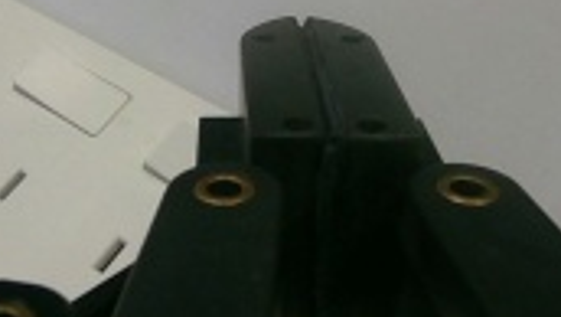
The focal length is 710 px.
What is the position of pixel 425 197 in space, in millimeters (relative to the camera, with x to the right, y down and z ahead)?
(16, 4, 78)

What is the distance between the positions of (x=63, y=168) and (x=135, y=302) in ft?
0.351

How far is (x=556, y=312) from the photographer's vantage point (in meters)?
0.062

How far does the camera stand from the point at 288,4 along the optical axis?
0.693 ft

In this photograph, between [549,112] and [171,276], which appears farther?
[549,112]

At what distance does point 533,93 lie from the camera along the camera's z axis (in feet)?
0.606

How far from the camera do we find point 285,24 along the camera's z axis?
0.408 feet

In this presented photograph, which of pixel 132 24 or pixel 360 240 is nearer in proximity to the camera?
pixel 360 240

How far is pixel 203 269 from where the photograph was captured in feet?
0.218

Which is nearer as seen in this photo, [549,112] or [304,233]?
[304,233]

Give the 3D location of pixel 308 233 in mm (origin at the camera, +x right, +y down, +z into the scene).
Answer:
(3, 9, 91)

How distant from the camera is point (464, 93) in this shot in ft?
0.614

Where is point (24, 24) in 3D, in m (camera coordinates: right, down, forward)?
(-0.070, -0.036, 0.188)

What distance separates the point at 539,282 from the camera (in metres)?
0.066

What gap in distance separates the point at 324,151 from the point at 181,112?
8.4 centimetres

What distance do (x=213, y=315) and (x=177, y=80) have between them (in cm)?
14.7

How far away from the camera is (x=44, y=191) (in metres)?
0.159

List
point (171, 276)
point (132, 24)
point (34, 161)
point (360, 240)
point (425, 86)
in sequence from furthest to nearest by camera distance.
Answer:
point (132, 24), point (425, 86), point (34, 161), point (360, 240), point (171, 276)

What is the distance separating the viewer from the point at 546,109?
181 mm

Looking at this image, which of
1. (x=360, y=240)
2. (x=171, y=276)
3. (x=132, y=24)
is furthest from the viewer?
(x=132, y=24)
